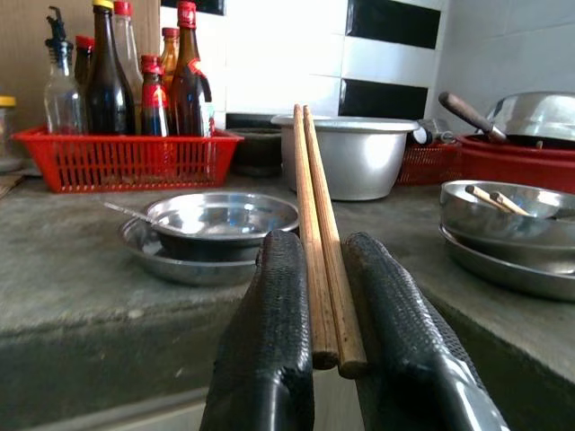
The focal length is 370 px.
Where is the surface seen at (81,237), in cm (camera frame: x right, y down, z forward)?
(-21.0, 2.7, 37.1)

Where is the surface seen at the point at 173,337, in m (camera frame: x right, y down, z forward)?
(-0.082, 0.092, 0.263)

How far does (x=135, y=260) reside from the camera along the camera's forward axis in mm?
326

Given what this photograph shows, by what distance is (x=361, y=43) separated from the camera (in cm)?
88.9

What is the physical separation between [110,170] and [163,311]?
13.83 inches

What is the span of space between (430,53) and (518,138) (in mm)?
546

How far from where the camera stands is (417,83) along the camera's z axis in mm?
976

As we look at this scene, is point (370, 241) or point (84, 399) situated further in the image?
point (84, 399)

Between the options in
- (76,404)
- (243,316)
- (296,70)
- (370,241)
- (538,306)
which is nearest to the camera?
(243,316)

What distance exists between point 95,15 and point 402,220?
0.526m

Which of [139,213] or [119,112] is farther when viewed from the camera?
[119,112]

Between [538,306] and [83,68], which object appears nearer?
[538,306]

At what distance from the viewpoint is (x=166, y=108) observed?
0.571m

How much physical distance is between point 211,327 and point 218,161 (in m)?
0.365

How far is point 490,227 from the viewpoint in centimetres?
31.3

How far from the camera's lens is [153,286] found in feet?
0.926

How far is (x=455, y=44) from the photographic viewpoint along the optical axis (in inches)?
36.64

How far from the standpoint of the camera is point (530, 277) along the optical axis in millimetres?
286

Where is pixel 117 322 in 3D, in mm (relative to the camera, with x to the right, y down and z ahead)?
(-114, 75, 244)

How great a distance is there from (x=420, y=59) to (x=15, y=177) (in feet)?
3.077

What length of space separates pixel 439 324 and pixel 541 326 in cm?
26.1

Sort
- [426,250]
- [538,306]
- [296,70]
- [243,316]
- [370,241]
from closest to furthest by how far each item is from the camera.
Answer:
[243,316] → [370,241] → [538,306] → [426,250] → [296,70]

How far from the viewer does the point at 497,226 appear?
0.308m
